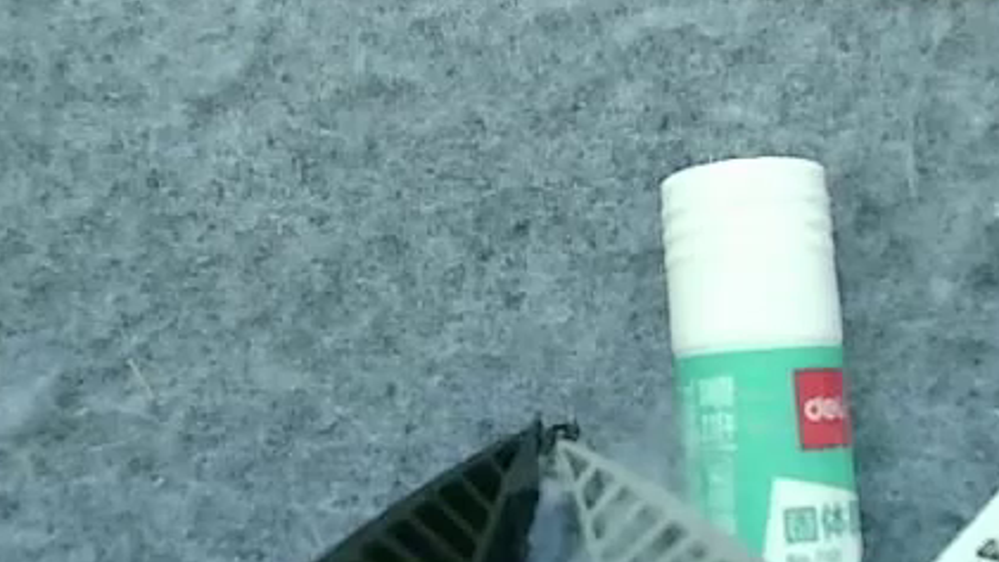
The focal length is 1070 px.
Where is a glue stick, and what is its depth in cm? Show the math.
Position in the image: (753, 297)
Opposite edges: (677, 408), (845, 392)
Span in the image = sqrt((845 - 677)**2 + (408 - 392)**2) = 169 px
Actual span ~ 2.0 cm
Distance = focal length * actual span / span in the image = 1070 * 2.0 / 169 = 12.7 cm
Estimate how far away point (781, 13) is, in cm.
14.0
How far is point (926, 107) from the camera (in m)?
0.14
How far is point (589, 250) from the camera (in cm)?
14.0
